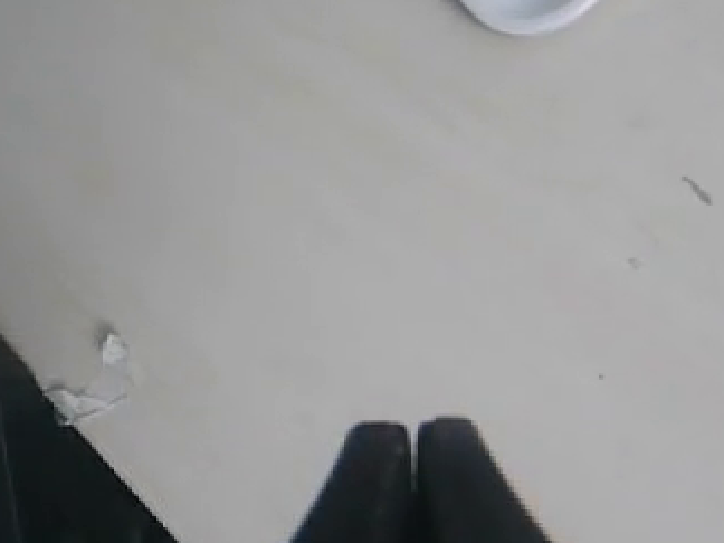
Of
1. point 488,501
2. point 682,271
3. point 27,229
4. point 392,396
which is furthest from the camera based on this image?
point 27,229

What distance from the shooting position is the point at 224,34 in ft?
1.621

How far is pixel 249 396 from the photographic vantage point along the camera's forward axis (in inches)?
17.42

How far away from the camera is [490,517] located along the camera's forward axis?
95 mm

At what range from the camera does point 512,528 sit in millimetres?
93

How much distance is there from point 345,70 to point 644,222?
147mm

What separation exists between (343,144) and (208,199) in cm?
6.8

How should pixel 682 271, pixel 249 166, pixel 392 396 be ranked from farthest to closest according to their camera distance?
pixel 249 166 > pixel 392 396 > pixel 682 271

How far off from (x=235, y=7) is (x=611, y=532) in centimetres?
28.0

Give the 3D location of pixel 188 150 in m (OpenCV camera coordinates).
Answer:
(-0.077, -0.054, 0.488)

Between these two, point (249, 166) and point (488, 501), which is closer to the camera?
point (488, 501)

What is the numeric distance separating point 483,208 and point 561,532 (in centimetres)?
11.8

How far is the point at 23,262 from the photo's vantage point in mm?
522

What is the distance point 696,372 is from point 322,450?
0.465 ft

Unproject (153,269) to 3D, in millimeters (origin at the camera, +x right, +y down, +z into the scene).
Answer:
(-91, -1, 482)

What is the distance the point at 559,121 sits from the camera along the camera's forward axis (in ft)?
1.319

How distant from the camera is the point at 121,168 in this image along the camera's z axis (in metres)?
0.506

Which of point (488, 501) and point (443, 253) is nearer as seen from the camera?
point (488, 501)

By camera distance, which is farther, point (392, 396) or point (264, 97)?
point (264, 97)

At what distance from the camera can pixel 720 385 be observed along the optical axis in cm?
35.3

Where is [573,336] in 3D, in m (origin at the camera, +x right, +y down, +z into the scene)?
(0.073, 0.022, 0.381)

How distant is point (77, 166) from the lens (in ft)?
1.706
